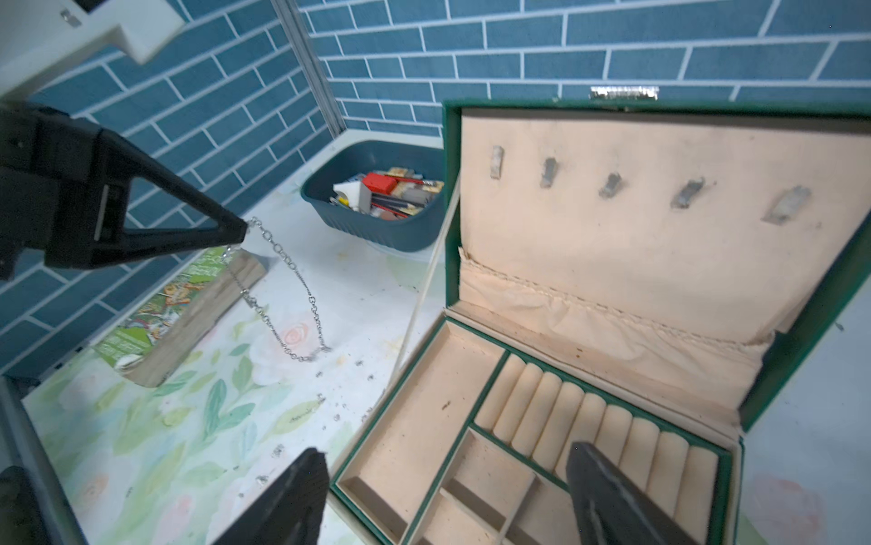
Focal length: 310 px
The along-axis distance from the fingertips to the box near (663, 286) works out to 12.5 cm.
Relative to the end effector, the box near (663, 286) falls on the right.
